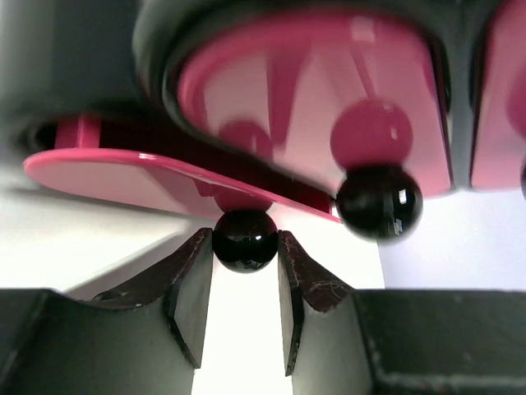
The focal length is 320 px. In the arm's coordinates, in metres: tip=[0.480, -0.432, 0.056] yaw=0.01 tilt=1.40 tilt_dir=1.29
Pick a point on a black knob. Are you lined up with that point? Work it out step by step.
Black knob: at (245, 234)
Where the gripper would land if it went straight down: (245, 237)
Gap right in the picture: about -0.008 m
Gap up in the picture: about -0.002 m
Picture right, in the arm's axes = (cos(yaw), sin(yaw)) = (cos(0.01), sin(0.01)) = (1.000, 0.010)
Picture up, in the arm's axes = (-sin(yaw), cos(yaw)) = (-0.010, 1.000)
Move = gap right * picture right + gap up * picture up = -0.008 * (1.000, 0.010) + (-0.002) * (-0.010, 1.000) = (-0.008, -0.002) m
Goal = tip + move = (0.480, -0.432) + (-0.008, -0.002) = (0.472, -0.434) m
Distance to move = sqrt((-0.008)^2 + (-0.002)^2) = 0.008 m
Lined up (within 0.02 m)? 0.008 < 0.02, so yes
